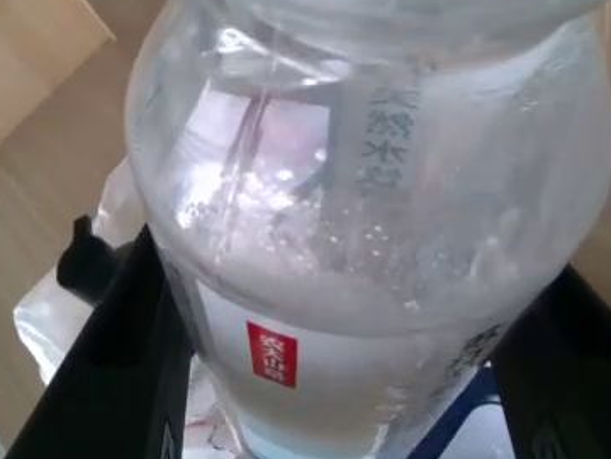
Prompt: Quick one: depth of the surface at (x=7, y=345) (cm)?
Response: 44.9 cm

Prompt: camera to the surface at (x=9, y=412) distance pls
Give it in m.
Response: 0.412 m

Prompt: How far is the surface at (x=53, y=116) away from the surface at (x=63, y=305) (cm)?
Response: 33.1 cm

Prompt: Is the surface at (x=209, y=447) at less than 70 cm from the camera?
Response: yes

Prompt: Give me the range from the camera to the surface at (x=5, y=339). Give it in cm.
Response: 45.4 cm

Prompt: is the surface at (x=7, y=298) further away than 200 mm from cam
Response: yes

